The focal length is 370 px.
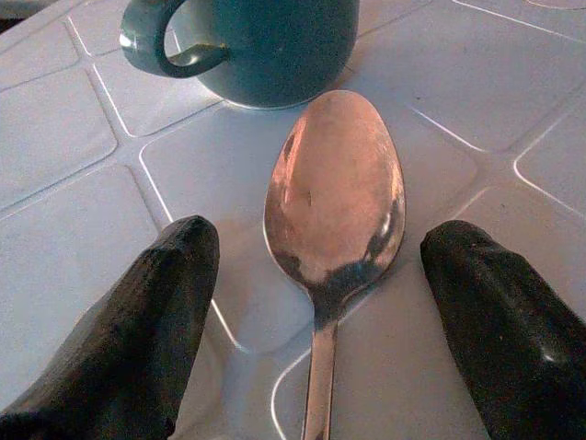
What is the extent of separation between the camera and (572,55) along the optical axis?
0.525 ft

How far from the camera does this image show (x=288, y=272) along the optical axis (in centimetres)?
10.6

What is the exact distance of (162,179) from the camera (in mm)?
138

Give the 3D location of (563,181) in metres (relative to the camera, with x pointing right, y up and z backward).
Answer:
(0.088, 0.012, -0.120)

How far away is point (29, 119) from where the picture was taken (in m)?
0.17

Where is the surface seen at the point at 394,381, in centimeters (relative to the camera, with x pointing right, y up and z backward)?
(2.4, -3.8, -8.8)

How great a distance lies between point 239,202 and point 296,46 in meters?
0.06

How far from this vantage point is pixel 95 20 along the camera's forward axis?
0.24 meters

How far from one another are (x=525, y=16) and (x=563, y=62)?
0.04m

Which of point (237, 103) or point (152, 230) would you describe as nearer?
point (152, 230)

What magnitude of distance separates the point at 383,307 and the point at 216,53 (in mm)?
102

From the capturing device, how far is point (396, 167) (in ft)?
0.38

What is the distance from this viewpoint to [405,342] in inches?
3.69

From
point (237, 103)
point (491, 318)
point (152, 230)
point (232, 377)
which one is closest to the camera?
point (491, 318)

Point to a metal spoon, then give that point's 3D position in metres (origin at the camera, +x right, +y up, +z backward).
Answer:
(335, 202), at (0.013, 0.005, -0.110)

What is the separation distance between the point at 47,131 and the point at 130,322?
0.471 feet

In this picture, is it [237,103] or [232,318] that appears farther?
[237,103]

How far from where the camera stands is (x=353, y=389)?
8.8 cm
